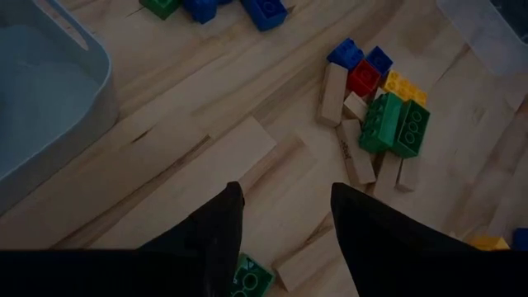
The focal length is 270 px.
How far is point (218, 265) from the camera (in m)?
0.069
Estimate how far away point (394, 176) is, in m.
0.313
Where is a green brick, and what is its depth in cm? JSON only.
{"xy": [376, 139], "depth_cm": 28.1}
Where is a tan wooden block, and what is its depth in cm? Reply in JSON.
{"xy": [334, 82], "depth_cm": 31.7}
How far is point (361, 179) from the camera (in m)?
0.297
